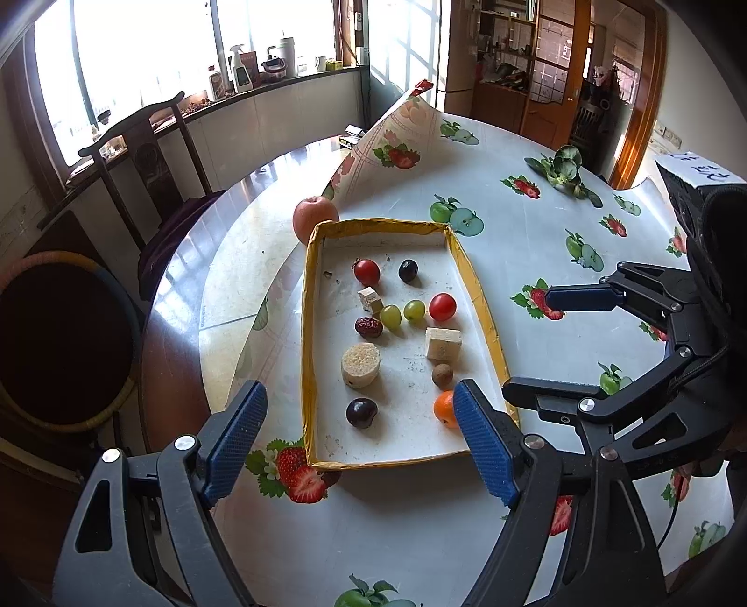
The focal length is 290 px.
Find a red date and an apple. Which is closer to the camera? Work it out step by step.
Red date: at (368, 327), depth ≈ 30.2 cm
Apple: at (314, 217), depth ≈ 37.5 cm
Compare the depths: 30.2 < 37.5
Closer to the camera: red date
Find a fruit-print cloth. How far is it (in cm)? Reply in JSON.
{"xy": [514, 233], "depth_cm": 41.5}
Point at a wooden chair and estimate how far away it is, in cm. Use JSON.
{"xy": [140, 154], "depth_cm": 70.0}
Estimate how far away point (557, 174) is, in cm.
48.7
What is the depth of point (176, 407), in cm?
29.6
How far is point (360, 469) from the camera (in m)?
0.235
